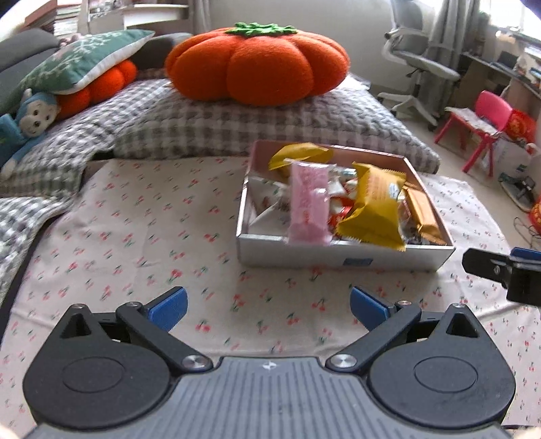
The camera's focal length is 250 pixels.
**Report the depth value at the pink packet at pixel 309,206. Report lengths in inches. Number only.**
8.9

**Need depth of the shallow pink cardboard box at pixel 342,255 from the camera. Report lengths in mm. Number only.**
244

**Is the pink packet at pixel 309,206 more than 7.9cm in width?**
no

